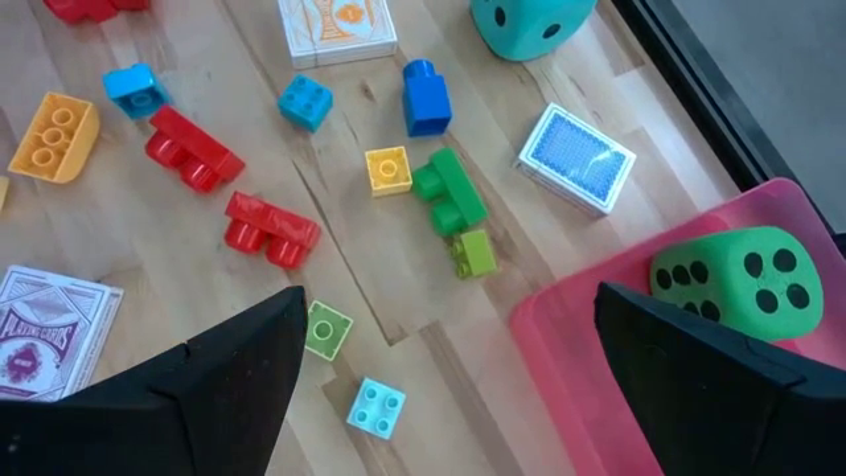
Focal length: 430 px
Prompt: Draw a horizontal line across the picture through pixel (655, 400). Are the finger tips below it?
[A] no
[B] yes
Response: [A] no

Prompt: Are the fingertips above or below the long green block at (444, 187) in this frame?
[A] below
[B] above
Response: [A] below

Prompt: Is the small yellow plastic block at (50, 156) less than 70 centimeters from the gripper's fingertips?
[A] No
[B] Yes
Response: [B] Yes

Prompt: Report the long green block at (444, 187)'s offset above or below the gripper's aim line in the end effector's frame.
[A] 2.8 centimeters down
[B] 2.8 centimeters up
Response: [A] 2.8 centimeters down

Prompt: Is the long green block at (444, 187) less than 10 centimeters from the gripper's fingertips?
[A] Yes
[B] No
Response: [B] No

